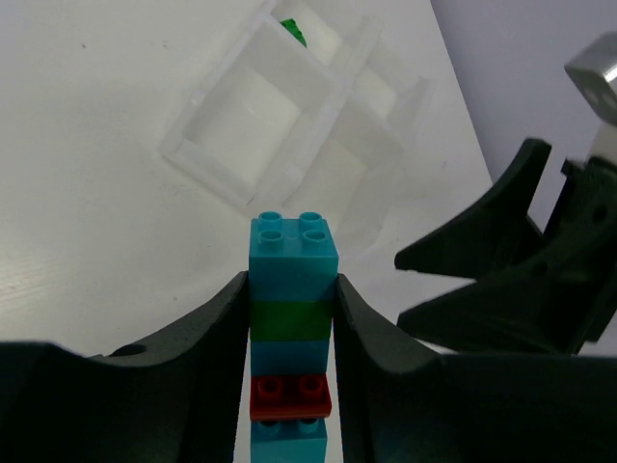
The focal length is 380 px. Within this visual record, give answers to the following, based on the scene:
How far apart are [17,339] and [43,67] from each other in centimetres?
24.9

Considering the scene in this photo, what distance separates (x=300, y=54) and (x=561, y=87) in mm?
456

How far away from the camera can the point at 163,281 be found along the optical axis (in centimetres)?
37.8

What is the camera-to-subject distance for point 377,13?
0.61 m

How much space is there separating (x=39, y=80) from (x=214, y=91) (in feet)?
0.53

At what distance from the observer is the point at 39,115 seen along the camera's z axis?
34.5 centimetres

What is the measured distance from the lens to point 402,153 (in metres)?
0.46

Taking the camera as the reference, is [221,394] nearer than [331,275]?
Yes

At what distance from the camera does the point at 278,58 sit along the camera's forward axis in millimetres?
432

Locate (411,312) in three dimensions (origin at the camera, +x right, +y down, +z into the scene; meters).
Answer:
(0.056, 0.042, 0.204)

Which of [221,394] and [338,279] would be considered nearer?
[221,394]

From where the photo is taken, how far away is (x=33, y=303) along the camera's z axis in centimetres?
32.1

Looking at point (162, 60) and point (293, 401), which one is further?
point (162, 60)

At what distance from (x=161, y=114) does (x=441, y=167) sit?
44.3 cm

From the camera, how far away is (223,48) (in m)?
0.45

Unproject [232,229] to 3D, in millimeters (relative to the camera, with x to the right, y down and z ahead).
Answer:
(-83, -5, 424)

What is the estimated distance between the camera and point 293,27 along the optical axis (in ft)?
1.59
